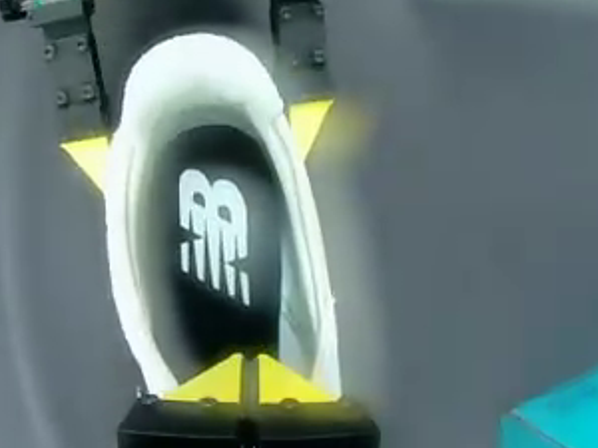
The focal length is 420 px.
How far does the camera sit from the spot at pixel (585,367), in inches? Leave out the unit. 9.9
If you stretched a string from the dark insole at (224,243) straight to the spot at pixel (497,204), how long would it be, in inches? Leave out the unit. 6.7
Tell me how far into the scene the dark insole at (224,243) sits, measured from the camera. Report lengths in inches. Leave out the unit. 7.1
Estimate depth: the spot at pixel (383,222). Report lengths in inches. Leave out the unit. 9.2
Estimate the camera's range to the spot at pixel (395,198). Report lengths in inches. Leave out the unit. 9.3
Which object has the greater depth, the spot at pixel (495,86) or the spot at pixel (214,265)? spot at pixel (495,86)
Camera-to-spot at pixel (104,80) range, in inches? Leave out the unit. 8.6
